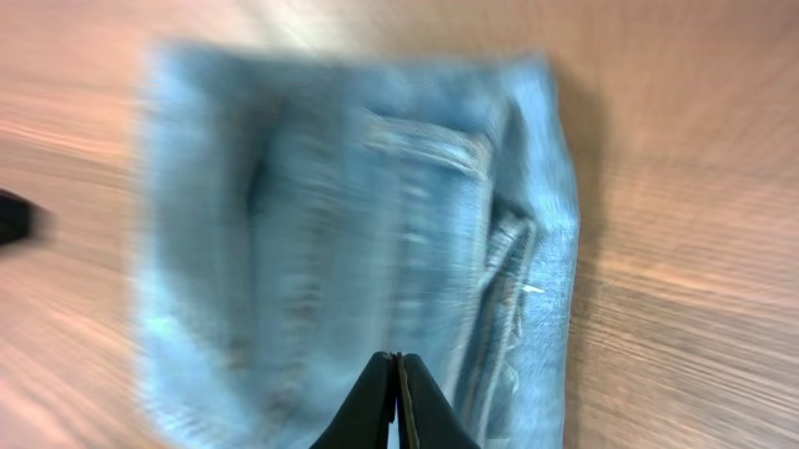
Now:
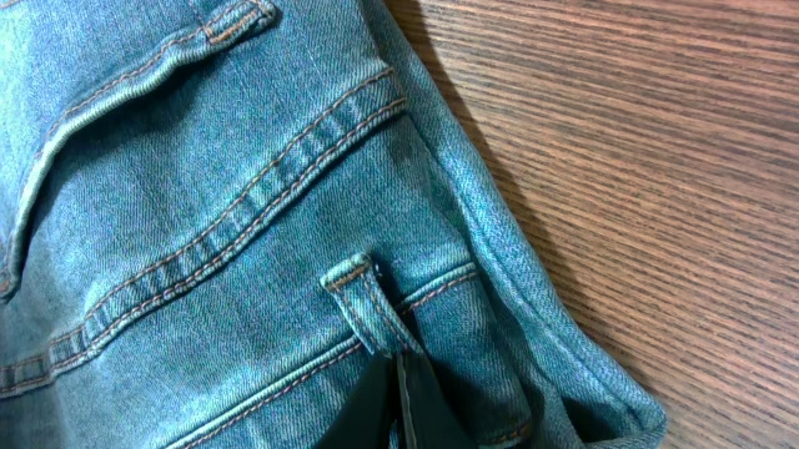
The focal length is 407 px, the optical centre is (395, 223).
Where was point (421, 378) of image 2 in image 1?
on the gripper
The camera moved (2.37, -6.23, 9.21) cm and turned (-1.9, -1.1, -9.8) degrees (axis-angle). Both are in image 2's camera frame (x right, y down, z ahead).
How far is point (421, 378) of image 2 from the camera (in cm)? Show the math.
Match in image 1: it moves with the camera, so can't triangulate
Depth ~ 7.6 cm
